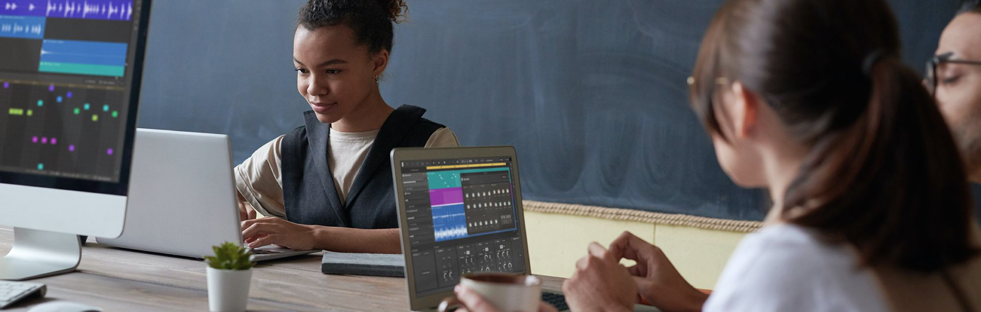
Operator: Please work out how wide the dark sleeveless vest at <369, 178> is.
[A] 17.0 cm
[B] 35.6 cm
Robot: [B] 35.6 cm
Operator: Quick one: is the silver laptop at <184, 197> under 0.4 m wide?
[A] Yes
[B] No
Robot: [A] Yes
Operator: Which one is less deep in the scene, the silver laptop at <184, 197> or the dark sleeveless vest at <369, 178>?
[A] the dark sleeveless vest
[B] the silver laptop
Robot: [B] the silver laptop
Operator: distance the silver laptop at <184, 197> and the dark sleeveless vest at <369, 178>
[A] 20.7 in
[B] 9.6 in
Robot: [A] 20.7 in
